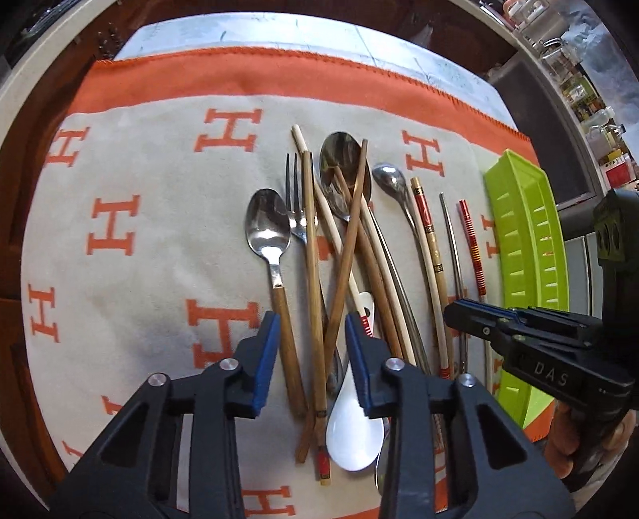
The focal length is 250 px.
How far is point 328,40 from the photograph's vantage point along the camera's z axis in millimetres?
215

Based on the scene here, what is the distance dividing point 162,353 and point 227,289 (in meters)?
0.061

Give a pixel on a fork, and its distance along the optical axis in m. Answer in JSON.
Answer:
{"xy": [294, 200], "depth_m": 0.156}

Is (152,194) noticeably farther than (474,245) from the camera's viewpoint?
No

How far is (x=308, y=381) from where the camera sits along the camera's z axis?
138mm

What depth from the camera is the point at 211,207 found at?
0.477ft

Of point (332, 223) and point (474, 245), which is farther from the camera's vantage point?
point (474, 245)

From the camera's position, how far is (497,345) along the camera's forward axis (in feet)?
0.339

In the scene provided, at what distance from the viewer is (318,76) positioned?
0.187 meters

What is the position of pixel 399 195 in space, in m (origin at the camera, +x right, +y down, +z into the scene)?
(0.066, -0.043, 0.177)

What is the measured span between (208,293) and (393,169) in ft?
0.526

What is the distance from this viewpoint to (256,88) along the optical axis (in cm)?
17.1

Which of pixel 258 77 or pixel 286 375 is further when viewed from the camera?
pixel 258 77

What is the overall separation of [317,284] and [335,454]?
0.355ft

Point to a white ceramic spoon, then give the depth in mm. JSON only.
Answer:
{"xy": [354, 439], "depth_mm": 118}

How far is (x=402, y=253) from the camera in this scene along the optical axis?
16.9 cm

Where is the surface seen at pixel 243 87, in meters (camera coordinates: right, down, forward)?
(-0.059, -0.138, 0.168)

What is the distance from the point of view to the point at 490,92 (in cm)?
29.6

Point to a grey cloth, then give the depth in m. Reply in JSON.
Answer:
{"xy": [140, 224], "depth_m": 0.132}

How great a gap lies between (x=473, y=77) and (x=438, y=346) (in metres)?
0.453
